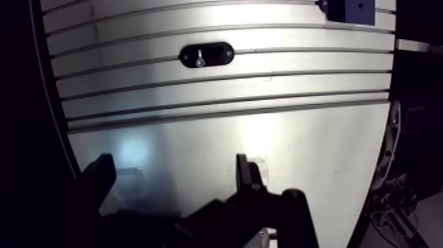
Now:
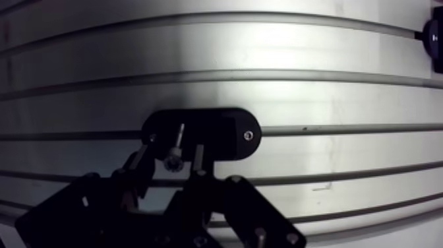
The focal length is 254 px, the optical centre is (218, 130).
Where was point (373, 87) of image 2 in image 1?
[289, 29]
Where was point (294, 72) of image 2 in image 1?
[248, 25]
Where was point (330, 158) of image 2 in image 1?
[270, 64]
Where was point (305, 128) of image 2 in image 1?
[256, 50]
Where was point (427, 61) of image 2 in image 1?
[322, 15]
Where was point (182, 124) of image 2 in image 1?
[199, 49]
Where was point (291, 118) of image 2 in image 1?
[248, 45]
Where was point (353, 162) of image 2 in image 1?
[282, 66]
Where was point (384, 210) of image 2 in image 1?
[309, 96]
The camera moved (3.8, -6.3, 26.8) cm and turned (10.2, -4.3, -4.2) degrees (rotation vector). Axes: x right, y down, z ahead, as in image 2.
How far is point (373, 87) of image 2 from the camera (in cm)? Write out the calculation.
Same point in image 1: (289, 29)
Lens distortion: too large to triangulate
Depth by eye ≈ 20.7 cm
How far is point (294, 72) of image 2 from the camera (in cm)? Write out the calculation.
Same point in image 1: (248, 25)
Lens distortion: too large to triangulate
Depth by eye ≈ 21.1 cm
